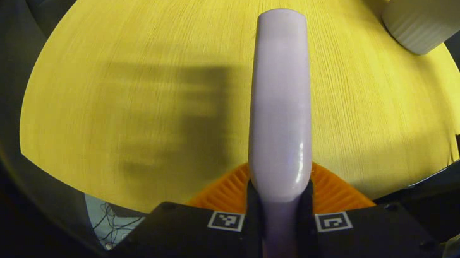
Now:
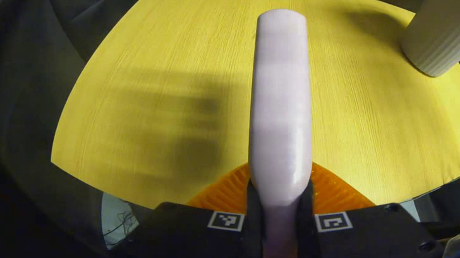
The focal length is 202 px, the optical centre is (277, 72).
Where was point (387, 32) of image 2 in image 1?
[368, 6]
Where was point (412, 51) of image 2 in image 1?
[395, 27]
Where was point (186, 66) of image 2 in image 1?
[140, 43]
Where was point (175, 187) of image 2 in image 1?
[128, 180]
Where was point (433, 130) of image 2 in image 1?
[419, 114]
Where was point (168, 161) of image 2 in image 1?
[119, 151]
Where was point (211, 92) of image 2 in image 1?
[163, 70]
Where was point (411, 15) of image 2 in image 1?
out of view
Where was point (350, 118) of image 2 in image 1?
[324, 100]
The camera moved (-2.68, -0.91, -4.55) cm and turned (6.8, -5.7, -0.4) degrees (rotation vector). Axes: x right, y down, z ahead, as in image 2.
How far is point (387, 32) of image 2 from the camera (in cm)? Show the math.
Same point in image 1: (368, 6)
Lens distortion: too large to triangulate
Depth ≈ 51.7 cm
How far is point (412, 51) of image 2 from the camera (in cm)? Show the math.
Same point in image 1: (395, 27)
Lens distortion: too large to triangulate
Depth ≈ 43.8 cm
